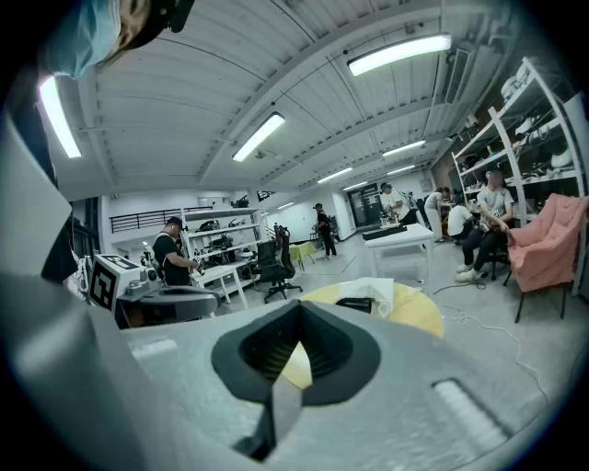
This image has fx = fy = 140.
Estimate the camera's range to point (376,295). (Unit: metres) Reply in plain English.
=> The distance from the camera to point (376,295) is 0.44 m.
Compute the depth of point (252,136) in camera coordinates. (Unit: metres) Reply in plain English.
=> Along the camera's viewing axis, point (252,136) is 1.92 m out.
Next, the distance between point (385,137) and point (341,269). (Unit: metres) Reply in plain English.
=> Between point (385,137) and point (341,269), the distance is 3.92 m.
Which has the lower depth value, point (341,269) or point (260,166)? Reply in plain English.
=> In the comparison between point (341,269) and point (260,166), the closer to the camera is point (341,269).
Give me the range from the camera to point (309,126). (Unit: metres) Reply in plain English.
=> The distance between the camera and point (309,126) comes out to 2.48 m.
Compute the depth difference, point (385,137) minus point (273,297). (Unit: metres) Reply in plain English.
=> The extra depth of point (385,137) over point (273,297) is 0.80 m.
